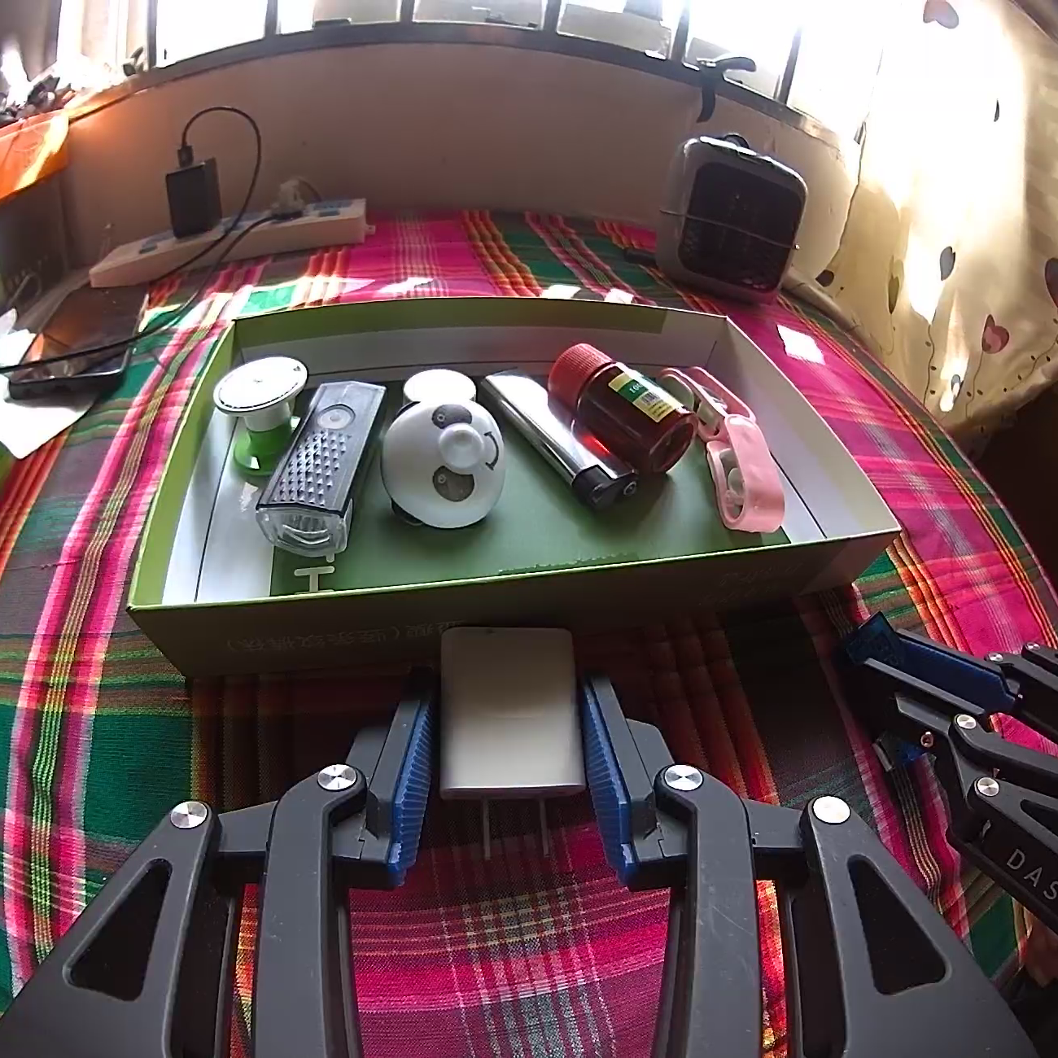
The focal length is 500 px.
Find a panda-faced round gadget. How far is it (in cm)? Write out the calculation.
Position in the image: (442, 464)
Edge pixels: (380, 450), (502, 450)
Apparent size = 502 − 380 = 122 px
True size ≈ 3.9 cm
Distance = focal length × true size ÷ apparent size = 500 × 3.9 ÷ 122 = 16.0 cm
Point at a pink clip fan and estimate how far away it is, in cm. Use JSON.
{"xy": [737, 464], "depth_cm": 16.8}
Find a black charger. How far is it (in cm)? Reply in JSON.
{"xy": [194, 199], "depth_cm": 28.1}
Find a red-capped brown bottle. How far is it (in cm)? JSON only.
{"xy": [627, 407], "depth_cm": 17.1}
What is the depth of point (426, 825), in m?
0.11
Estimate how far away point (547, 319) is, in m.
0.21
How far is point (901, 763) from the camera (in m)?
0.12
